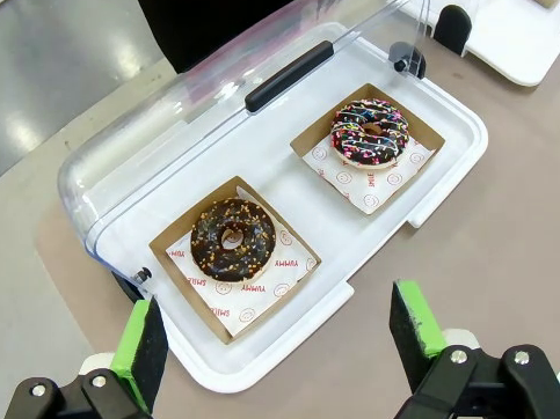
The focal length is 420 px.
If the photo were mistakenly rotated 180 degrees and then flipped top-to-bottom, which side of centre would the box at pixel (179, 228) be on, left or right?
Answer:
right
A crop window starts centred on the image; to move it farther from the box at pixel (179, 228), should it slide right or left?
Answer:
right
